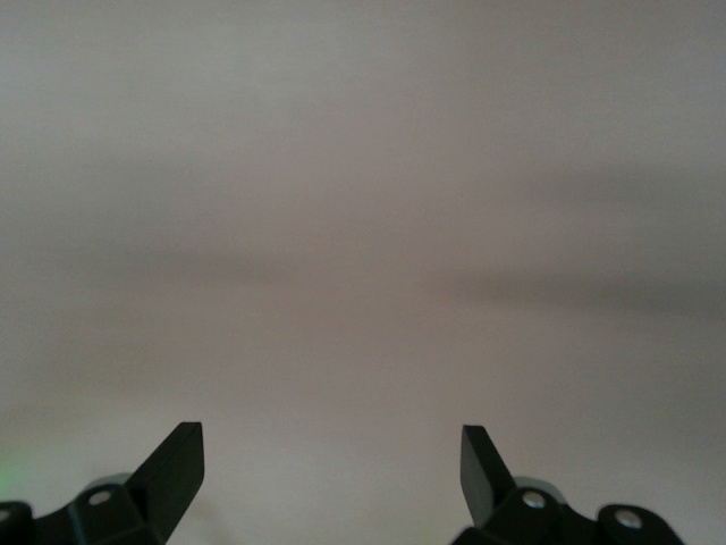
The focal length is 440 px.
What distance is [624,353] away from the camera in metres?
0.449

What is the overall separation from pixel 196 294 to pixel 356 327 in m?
0.197

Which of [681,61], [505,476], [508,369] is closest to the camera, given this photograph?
[505,476]

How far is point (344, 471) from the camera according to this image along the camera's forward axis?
578mm

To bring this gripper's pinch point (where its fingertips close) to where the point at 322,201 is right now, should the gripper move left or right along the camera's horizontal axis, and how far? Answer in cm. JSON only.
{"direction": "left", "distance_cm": 3.4}

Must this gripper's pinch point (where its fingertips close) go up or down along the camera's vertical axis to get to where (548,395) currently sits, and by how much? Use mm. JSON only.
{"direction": "down", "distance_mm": 74}

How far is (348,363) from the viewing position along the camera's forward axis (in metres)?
0.518

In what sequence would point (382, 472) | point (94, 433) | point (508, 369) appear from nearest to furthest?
point (508, 369), point (382, 472), point (94, 433)

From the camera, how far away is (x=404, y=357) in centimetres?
50.0

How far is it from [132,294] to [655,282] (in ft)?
1.913

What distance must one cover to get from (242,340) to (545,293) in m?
0.350

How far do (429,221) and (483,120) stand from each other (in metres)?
0.106

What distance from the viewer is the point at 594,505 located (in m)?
0.518

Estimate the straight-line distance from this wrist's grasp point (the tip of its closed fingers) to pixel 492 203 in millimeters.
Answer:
318

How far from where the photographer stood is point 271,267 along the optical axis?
0.492 m

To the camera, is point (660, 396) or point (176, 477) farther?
point (660, 396)

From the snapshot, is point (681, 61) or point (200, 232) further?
point (200, 232)

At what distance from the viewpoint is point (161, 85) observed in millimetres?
443

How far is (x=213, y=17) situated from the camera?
0.410m

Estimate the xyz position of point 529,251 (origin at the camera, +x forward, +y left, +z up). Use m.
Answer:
(0.432, -0.161, 0.022)

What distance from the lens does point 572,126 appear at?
38.6 centimetres

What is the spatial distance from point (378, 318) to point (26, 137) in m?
0.449

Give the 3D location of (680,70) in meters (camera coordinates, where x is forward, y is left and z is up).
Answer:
(0.356, -0.257, 0.166)

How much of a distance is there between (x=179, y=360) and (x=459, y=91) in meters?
0.460

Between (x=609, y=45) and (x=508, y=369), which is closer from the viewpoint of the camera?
(x=609, y=45)

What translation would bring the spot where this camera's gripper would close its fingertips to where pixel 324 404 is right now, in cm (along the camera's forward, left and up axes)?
(38.2, 4.0, -10.3)

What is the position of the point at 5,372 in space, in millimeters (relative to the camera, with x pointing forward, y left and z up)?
(639, 530, -145)
